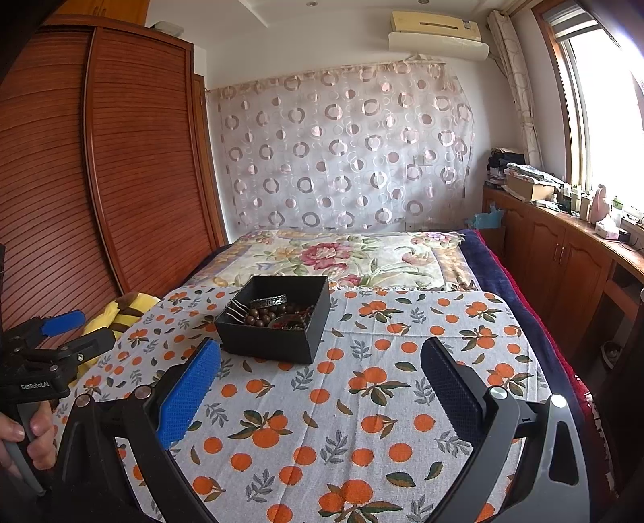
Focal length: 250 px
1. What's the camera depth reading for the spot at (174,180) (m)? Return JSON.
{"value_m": 1.04}
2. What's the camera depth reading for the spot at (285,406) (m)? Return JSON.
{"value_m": 0.24}
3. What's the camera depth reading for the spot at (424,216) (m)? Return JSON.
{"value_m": 2.01}
